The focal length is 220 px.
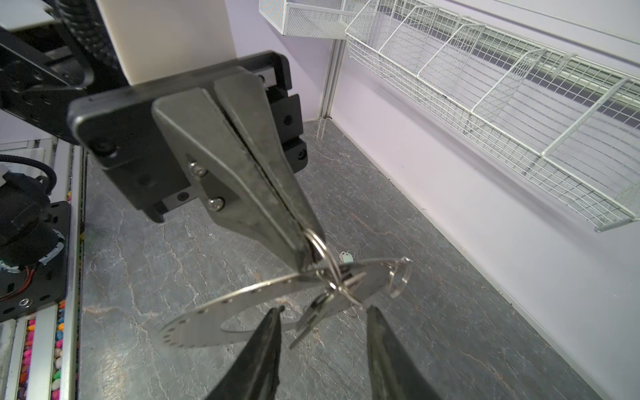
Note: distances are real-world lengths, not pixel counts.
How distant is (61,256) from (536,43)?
857 millimetres

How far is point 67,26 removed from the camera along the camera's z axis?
0.102 metres

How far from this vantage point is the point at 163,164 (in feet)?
0.335

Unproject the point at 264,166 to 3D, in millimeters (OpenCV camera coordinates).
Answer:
(-22, -10, 85)

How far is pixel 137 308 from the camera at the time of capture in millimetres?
353

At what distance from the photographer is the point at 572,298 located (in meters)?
0.427

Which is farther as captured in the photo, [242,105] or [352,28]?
[352,28]

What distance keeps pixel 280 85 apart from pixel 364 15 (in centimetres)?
60.5

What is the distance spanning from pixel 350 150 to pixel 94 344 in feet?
2.292

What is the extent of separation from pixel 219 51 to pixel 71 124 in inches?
2.65

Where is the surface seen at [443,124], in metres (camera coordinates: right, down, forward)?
(0.304, -0.164, 0.560)

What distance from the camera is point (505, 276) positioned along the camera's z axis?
510mm

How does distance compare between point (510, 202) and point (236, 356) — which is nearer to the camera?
point (236, 356)

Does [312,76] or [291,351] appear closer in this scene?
[291,351]

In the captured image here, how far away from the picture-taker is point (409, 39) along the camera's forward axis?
1.831 feet

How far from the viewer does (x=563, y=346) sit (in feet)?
1.460

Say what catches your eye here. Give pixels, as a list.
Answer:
- flat grey metal key ring (207, 322)

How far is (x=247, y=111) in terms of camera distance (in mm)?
90
